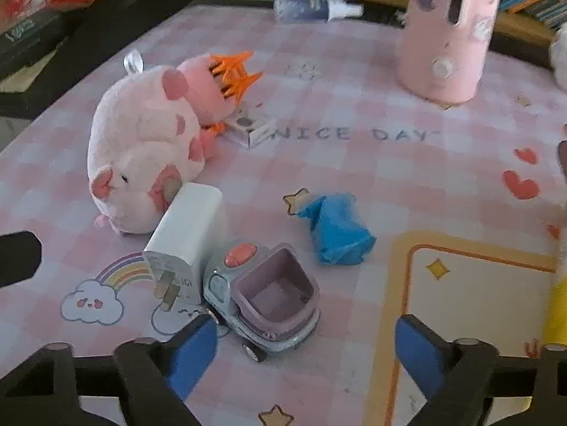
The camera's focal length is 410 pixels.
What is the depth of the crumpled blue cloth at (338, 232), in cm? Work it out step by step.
Physical size ≈ 4.5 cm
Edge pixels: (320, 195), (354, 265)
Size in pixels = sqrt((354 - 320)^2 + (265 - 195)^2) = 78 px
Distance from the camera = focal length * physical size / size in pixels = 410 * 4.5 / 78 = 23.7 cm
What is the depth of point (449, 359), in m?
0.091
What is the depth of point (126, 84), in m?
0.227
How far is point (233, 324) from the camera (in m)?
0.189
